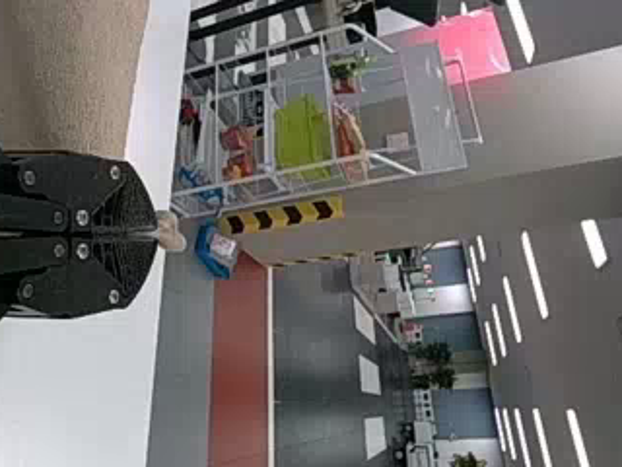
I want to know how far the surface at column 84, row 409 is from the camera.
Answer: Depth: 49.3 cm.
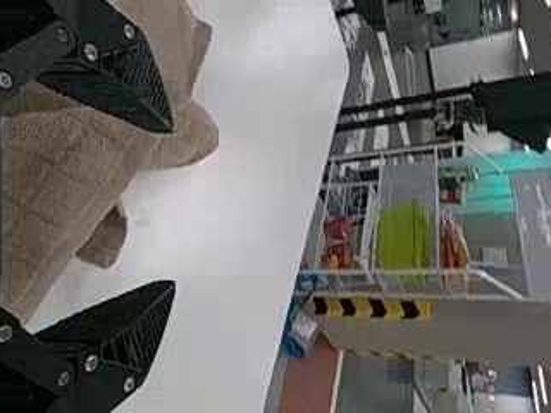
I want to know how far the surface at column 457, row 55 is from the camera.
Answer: Depth: 948.9 cm.
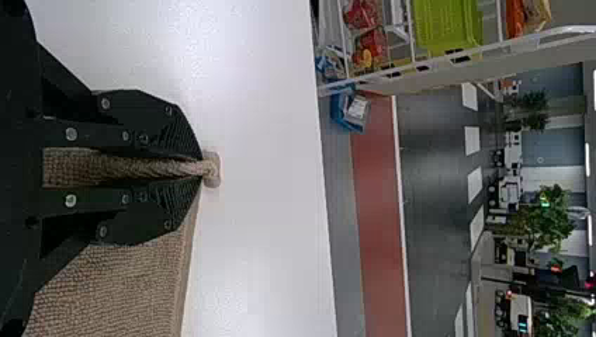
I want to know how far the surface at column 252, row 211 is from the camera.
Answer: Depth: 24.7 cm.
